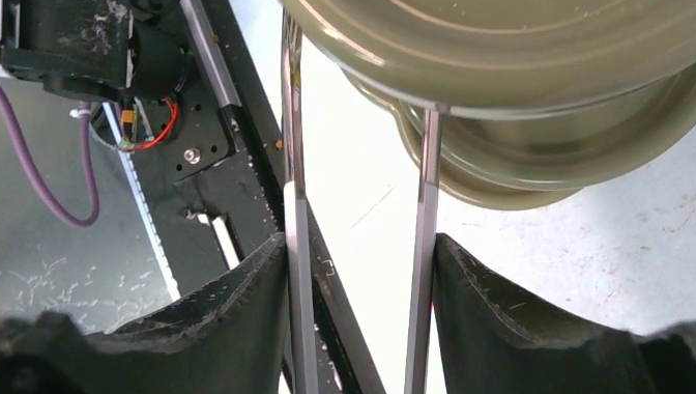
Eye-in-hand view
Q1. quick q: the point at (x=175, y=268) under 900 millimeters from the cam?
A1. yes

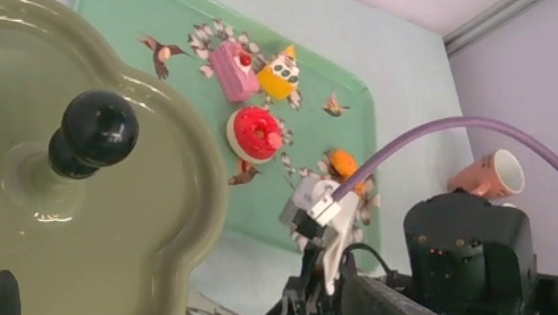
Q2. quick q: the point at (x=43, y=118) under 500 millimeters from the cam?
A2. yes

